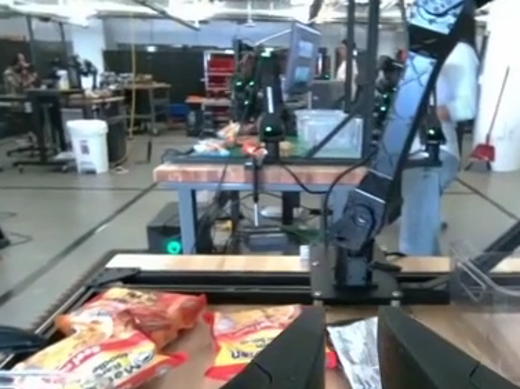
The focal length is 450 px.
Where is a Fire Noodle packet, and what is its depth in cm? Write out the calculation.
Position in the image: (162, 313)
Edge pixels: (74, 311), (195, 323)
Size in pixels = √((195 − 74)² + (323 − 311)²) = 122 px
Actual size ≈ 14.0 cm
Depth = focal length × actual size ÷ size in pixels = 450 × 14.0 ÷ 122 = 51.6 cm
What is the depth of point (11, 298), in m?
2.48
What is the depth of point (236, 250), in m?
2.74
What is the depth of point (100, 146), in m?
5.08
